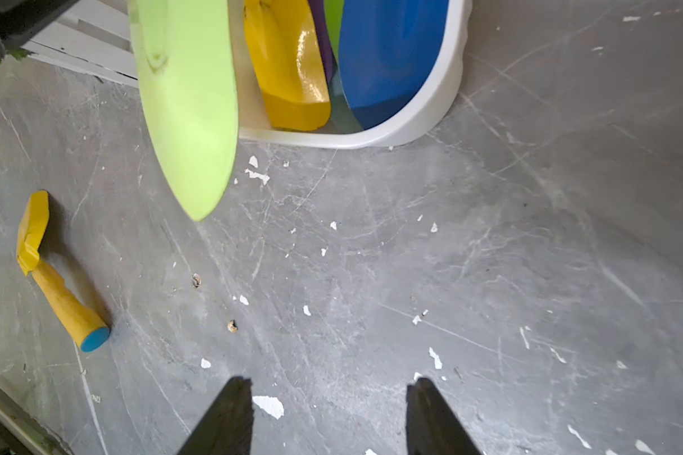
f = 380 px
**how far ahead of the gripper tips is the box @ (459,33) along its axis
[mm] A rough figure will do. Number only.**
101

**tell me up or down in the wrist image to point at the blade**
up

**I'm trying to aim at the box — tell me the sideways and up/down shift. [mm] A rough figure will do. Number only. Use signs: + is right and up.**
(55, 69)

**What's the camera depth reading for the blade (mm)? A rough figure will do. Number only.**
138

**Say whether the blade is left of the gripper. Answer yes or no.**
yes

